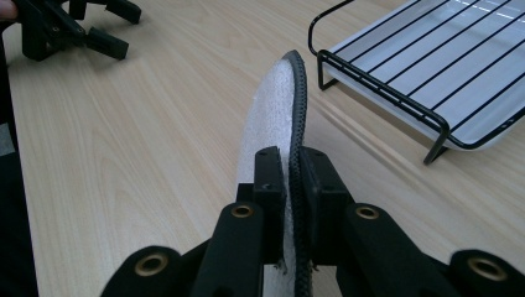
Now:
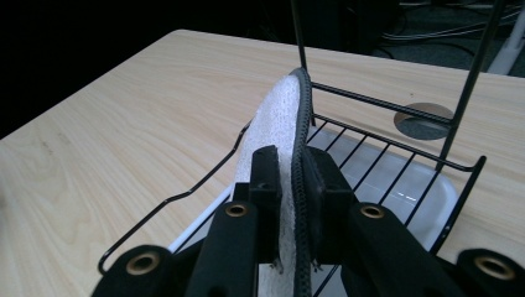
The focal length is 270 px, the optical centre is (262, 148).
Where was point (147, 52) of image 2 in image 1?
out of view
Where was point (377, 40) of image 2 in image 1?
out of view
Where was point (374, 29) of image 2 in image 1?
out of view
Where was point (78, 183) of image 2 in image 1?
[219, 12]
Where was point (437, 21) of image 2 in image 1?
out of view
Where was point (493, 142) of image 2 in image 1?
out of view
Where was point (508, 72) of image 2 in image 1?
out of view
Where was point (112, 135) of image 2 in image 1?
out of view
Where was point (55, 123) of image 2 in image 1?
out of view
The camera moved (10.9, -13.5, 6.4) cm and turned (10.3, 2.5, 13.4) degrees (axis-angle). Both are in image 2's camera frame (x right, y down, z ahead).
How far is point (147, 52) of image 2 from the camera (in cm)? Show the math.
Match in image 1: out of view, so can't triangulate
Depth ~ 53.5 cm
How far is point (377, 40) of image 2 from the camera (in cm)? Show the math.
Match in image 1: out of view, so can't triangulate
Depth ~ 132.5 cm
